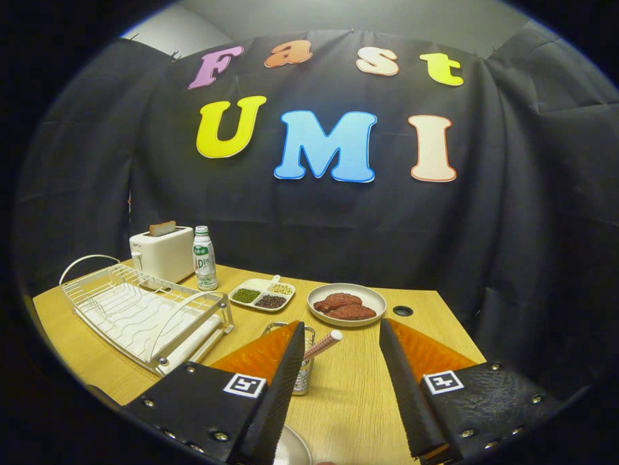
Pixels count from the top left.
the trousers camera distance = Not in frame
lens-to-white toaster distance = 51.5 cm
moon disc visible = No
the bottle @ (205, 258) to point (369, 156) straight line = 62.8 cm
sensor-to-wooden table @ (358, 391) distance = 24.2 cm
